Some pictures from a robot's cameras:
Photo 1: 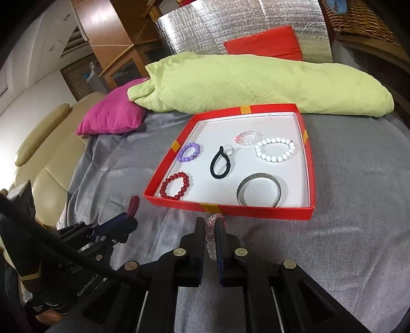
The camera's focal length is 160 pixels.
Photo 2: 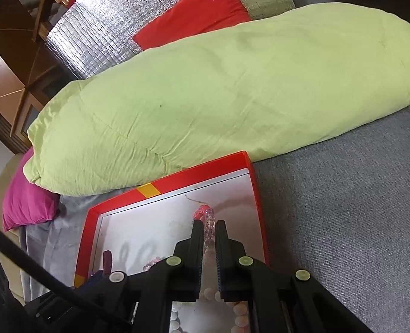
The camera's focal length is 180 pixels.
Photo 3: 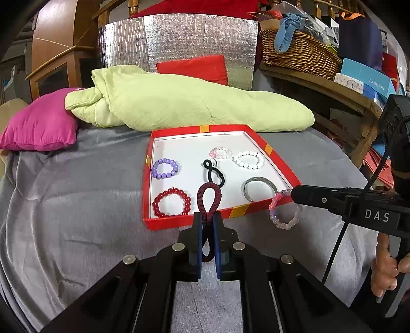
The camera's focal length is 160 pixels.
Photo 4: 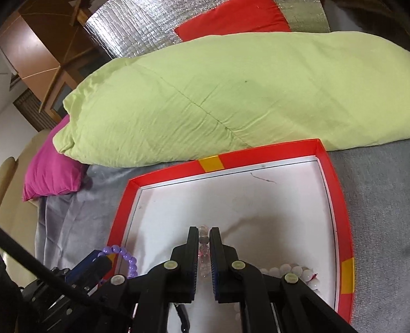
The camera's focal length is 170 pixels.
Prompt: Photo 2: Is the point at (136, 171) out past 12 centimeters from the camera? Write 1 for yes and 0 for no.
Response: 1

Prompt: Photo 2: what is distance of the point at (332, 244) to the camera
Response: 10.4 centimeters

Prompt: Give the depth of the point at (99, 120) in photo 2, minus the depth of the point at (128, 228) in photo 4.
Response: -3.3 centimeters

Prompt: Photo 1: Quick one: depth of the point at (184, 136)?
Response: 37.0 centimeters

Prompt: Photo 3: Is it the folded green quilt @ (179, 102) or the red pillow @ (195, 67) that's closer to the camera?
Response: the folded green quilt

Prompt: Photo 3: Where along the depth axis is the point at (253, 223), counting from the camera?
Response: 22.3 centimeters

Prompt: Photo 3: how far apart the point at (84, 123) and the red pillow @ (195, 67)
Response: 67.0 centimeters

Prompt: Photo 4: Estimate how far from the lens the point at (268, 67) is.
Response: 14.3 centimeters

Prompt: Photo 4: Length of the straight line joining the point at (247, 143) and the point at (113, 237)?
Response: 21.7 centimeters

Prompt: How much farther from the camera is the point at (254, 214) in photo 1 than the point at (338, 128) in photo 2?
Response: 5.0 centimeters

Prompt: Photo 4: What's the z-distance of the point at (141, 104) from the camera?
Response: 19.7 centimeters

